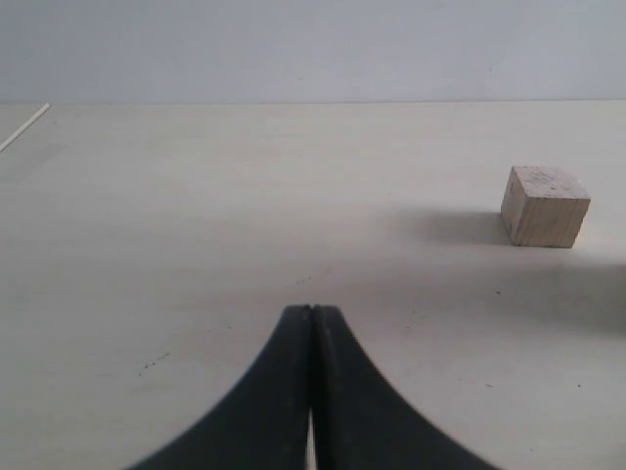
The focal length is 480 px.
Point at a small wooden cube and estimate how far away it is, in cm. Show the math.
Position in the image: (546, 201)
Opposite edges: (542, 246), (548, 168)
Span in the image = √((548 − 542)² + (246 − 168)²) = 78 px
True span ≈ 6.7 cm
Depth = focal length × true span ÷ span in the image = 480 × 6.7 ÷ 78 = 41.2 cm
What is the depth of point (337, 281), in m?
0.380
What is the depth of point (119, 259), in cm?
40.5
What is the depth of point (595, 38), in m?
0.608
